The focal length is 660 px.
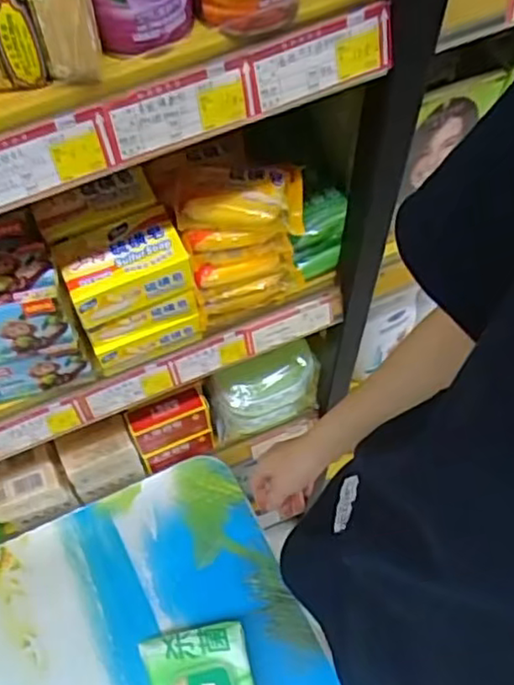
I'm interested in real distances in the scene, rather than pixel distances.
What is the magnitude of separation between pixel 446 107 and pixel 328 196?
13.2cm

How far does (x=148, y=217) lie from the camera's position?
1.892 ft

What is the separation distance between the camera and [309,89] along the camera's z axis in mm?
453

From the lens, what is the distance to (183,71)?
41.5 centimetres

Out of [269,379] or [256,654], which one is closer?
[256,654]

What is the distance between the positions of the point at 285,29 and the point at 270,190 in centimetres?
15.0

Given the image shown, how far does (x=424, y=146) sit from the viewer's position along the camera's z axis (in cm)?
59.8

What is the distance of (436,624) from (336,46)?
0.343 m

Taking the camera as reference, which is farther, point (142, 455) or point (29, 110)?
point (142, 455)

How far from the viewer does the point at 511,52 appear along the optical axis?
0.560 meters

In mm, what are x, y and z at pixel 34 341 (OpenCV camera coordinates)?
(-182, 2, 540)

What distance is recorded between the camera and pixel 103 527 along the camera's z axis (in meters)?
0.794

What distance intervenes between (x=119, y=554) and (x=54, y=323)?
0.376 metres

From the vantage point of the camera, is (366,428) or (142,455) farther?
(142,455)

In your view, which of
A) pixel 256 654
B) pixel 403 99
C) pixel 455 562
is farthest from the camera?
pixel 256 654

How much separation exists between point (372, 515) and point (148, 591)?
50.4 centimetres

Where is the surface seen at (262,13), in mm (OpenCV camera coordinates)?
(2, -181, 417)

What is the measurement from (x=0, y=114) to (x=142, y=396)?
0.307m

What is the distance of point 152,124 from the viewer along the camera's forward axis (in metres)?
0.426

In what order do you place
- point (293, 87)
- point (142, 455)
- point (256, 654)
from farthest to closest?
point (142, 455) → point (256, 654) → point (293, 87)

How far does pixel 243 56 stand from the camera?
428 mm

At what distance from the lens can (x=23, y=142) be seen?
15.70 inches

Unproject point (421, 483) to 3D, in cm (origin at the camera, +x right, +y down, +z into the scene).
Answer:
(7.5, 6.6, 29.7)
